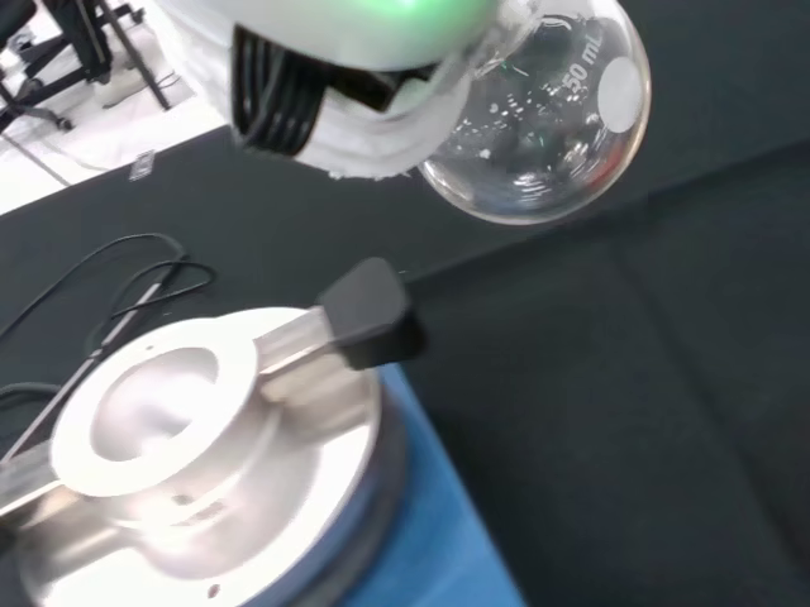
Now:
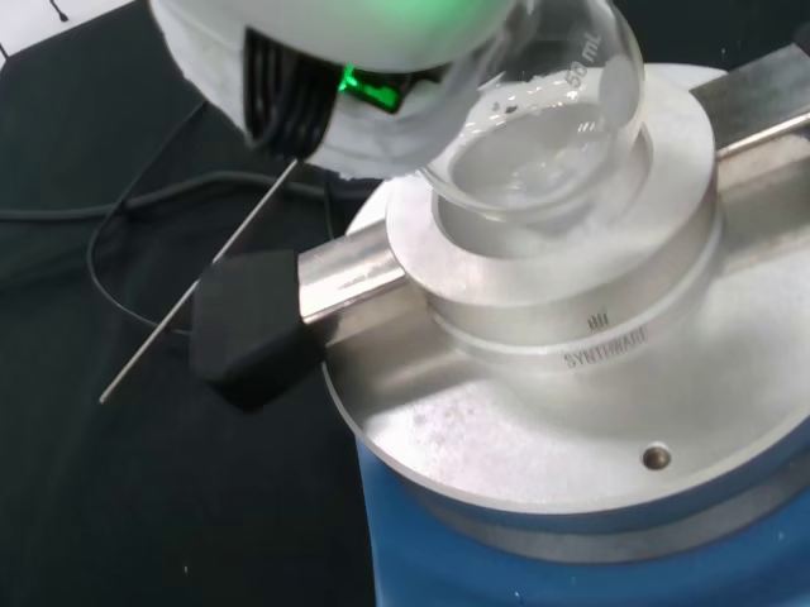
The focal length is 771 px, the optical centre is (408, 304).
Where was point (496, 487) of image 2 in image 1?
out of view
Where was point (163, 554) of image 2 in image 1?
out of view
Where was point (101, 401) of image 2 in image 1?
out of view
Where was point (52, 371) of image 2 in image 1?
out of view
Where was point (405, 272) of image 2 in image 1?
[61, 475]
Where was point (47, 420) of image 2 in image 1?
out of view
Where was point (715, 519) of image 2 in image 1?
out of view
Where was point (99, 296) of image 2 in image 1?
out of view
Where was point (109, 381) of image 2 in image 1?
out of view
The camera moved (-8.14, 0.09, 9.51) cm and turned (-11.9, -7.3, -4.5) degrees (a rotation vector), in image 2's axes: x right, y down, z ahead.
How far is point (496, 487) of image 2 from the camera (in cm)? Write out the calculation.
Match in image 1: out of view, so can't triangulate
Depth by eye ~ 16.5 cm
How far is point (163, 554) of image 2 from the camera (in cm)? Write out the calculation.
Match in image 1: out of view, so can't triangulate
Depth by eye ~ 30.7 cm
